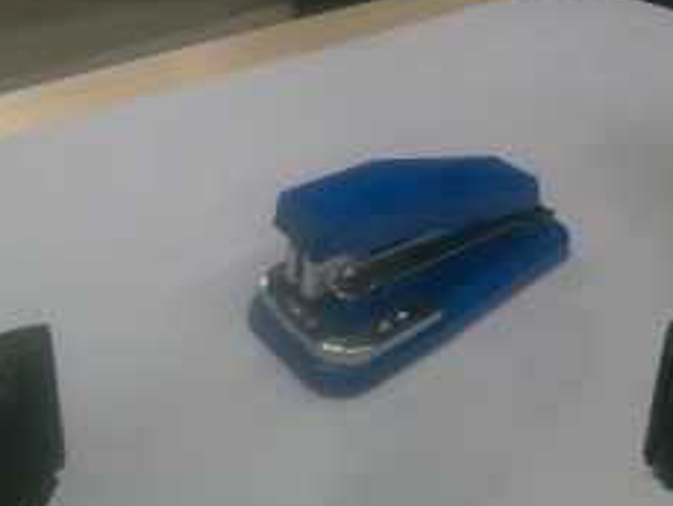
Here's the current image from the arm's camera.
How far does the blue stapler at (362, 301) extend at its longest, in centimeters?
11.7 cm
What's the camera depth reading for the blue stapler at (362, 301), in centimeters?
21.5 cm
